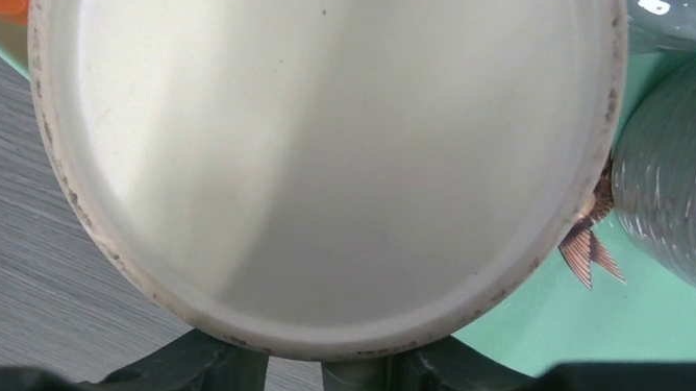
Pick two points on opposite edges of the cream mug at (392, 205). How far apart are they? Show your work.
Real size ≈ 9.5 cm
Opposite edges: (71, 205), (582, 205)
Size in pixels = 582 - 71 = 511 px
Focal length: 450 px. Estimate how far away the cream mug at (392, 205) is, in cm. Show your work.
Distance from the camera = focal length · real size / size in pixels = 450 · 9.5 / 511 = 8.4 cm
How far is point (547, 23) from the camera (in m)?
0.073
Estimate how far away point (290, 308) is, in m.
0.089
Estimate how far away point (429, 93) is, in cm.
7.7
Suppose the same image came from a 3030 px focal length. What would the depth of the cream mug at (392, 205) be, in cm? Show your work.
Distance from the camera = focal length · real size / size in pixels = 3030 · 9.5 / 511 = 56.3 cm
